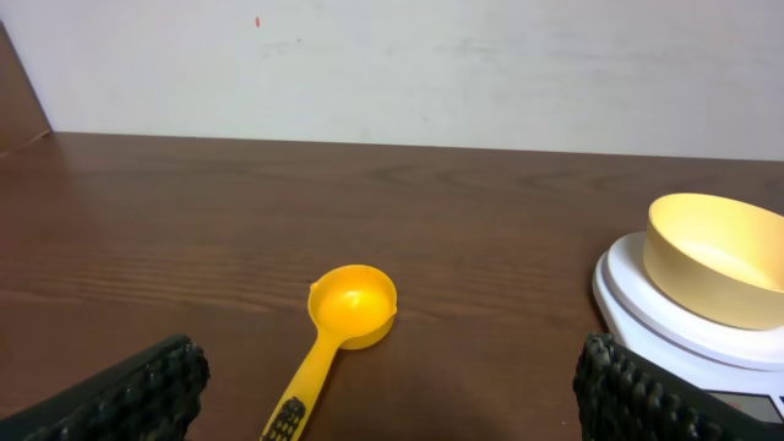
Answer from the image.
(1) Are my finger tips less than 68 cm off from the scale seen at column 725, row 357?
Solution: Yes.
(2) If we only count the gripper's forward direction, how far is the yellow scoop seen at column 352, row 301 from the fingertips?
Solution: 17.8 cm.
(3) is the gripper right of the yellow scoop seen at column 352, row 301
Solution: Yes.
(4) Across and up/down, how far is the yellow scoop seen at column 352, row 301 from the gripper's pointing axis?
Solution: Left by 3.2 cm and down by 12.0 cm.
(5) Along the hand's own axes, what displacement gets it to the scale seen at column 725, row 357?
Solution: Right by 21.6 cm, down by 12.0 cm and forward by 12.1 cm.
